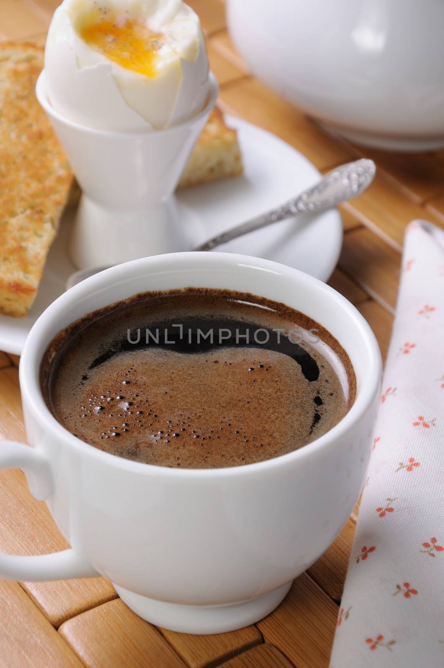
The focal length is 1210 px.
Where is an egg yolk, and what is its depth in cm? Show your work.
Pixel: (126, 45)
Edge pixels: (83, 29), (158, 57)
Size in pixels = √((158 - 83)² + (57 - 29)²) = 80 px
True size ≈ 2.4 cm
Distance = focal length · true size / size in pixels = 1210 · 2.4 / 80 = 36.3 cm
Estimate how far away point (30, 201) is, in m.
0.377
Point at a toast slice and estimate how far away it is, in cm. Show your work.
Pixel: (213, 153)
Edge pixels: (197, 184), (226, 126)
Size in pixels = √((226 - 197)² + (184 - 126)²) = 65 px
True size ≈ 2.2 cm
Distance = focal length · true size / size in pixels = 1210 · 2.2 / 65 = 41.0 cm
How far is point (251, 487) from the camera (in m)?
0.255
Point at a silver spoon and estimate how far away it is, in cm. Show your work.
Pixel: (302, 203)
Edge pixels: (66, 287), (373, 174)
Size in pixels = √((373 - 66)² + (287 - 174)²) = 327 px
True size ≈ 10.6 cm
Distance = focal length · true size / size in pixels = 1210 · 10.6 / 327 = 39.2 cm
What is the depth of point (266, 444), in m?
0.277
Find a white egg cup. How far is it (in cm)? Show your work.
Pixel: (126, 185)
Edge pixels: (116, 264), (210, 73)
Size in pixels = √((210 - 116)² + (264 - 73)²) = 213 px
True size ≈ 6.5 cm
Distance = focal length · true size / size in pixels = 1210 · 6.5 / 213 = 36.9 cm
